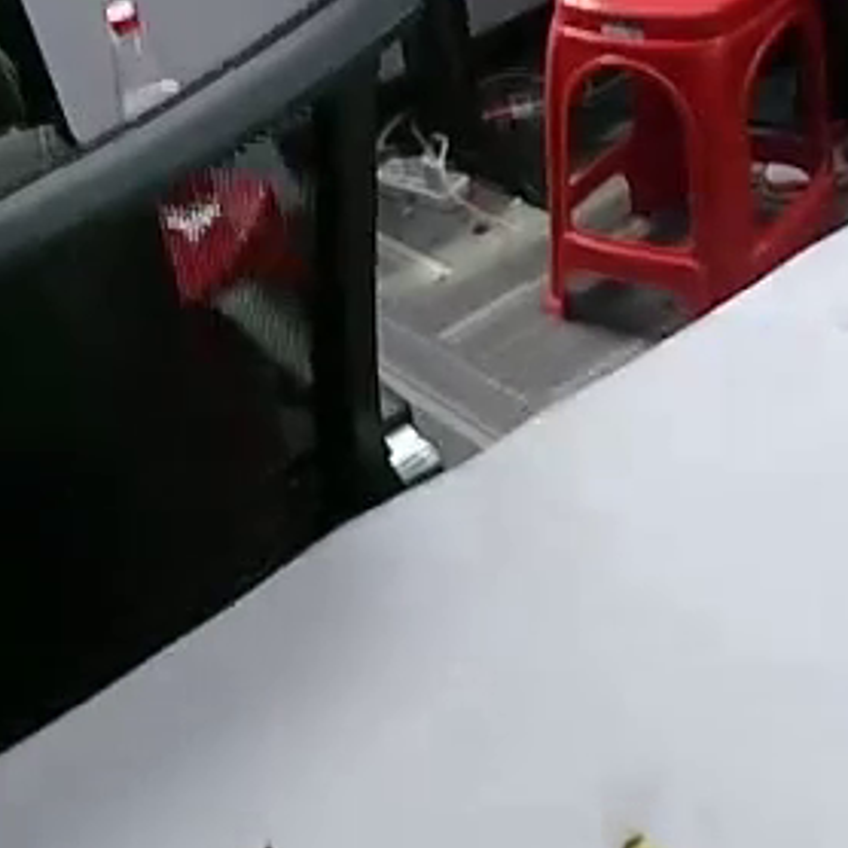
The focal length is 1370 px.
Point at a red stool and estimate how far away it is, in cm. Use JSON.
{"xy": [687, 74], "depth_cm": 157.9}
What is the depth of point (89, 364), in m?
0.540
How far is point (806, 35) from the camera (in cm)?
168.9
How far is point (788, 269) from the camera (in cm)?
63.8
